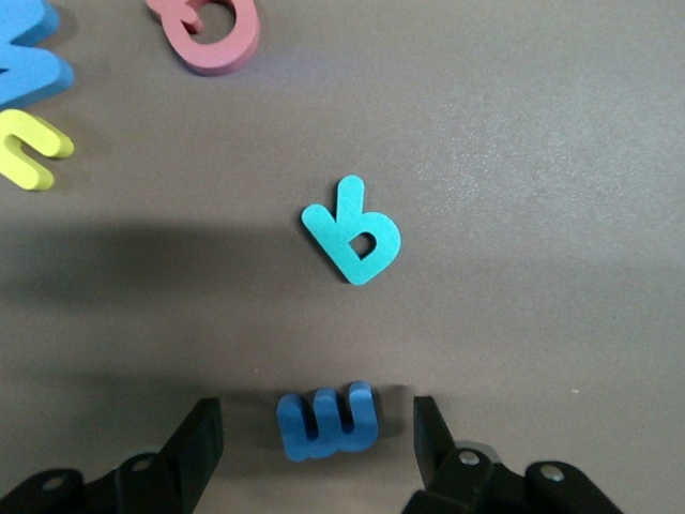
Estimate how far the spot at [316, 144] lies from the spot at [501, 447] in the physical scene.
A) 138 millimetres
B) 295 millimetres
A
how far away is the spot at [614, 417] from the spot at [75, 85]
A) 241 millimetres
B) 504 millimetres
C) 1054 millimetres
A
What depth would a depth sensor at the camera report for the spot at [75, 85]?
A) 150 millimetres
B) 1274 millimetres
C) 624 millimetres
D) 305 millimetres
A
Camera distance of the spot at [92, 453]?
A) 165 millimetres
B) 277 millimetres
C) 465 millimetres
A
